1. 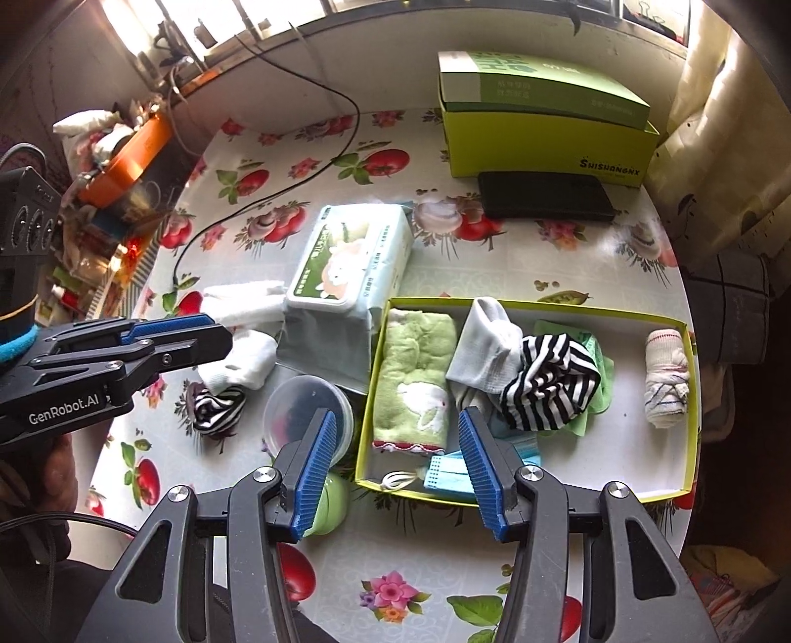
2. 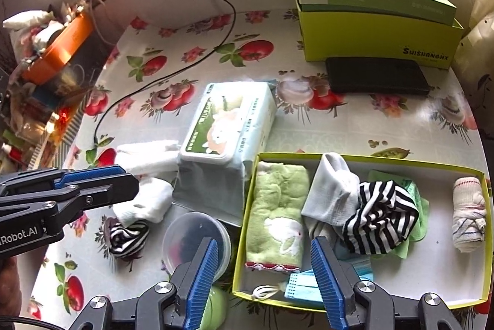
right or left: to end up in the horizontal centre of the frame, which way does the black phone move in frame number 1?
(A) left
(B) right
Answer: (A) left
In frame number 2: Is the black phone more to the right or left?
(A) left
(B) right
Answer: (B) right
